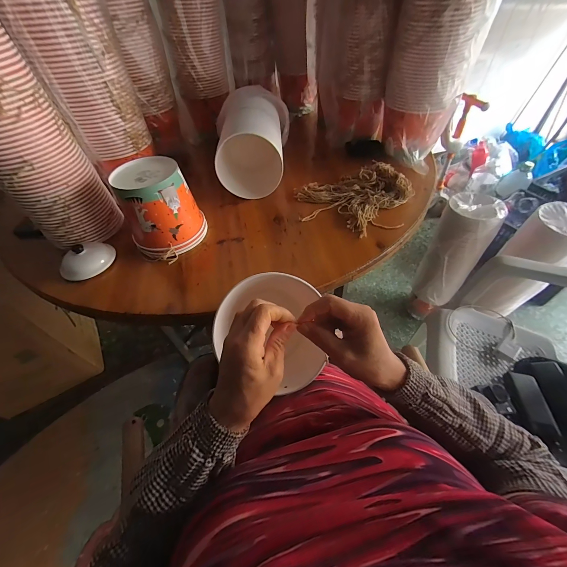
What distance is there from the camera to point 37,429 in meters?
1.100

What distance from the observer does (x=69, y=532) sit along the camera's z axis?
2.970ft

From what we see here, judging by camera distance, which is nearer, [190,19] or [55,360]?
[190,19]

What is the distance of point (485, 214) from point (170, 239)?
0.920 metres

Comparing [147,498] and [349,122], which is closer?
[147,498]

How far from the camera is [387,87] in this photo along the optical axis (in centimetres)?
69.5

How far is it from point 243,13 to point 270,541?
1.194 metres

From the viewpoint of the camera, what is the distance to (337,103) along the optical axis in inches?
31.16

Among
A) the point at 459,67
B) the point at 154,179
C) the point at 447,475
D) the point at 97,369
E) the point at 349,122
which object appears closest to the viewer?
the point at 447,475

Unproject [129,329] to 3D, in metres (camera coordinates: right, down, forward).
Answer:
(-0.761, 0.225, 1.307)

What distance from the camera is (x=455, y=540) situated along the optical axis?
0.171 metres

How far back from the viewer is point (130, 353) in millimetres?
1302

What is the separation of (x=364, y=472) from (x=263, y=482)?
0.084 metres

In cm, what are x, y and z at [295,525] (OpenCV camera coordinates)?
(0.9, 17.2, 18.8)

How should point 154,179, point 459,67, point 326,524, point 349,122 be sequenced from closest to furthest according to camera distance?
point 326,524 < point 154,179 < point 459,67 < point 349,122

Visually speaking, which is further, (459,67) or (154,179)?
(459,67)

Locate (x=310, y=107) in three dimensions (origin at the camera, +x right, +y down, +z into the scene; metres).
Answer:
(0.106, -0.689, 1.037)

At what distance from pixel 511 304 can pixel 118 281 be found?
139.2 cm

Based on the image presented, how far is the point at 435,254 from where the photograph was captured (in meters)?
1.052

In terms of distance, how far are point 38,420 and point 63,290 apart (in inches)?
39.26

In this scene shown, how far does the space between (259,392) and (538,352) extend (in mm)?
939

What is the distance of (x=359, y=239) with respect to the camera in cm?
58.0

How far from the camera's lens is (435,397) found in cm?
28.6
